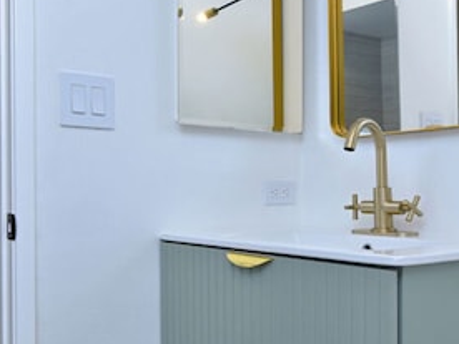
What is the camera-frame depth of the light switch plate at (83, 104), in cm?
134.4
